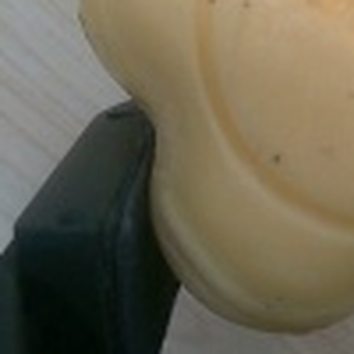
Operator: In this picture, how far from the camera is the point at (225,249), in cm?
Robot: about 7.3cm
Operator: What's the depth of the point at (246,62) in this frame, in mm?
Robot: about 67mm
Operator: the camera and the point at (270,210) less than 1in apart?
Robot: no
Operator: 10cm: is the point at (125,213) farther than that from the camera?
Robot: no
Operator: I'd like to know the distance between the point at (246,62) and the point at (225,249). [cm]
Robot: about 1.8cm
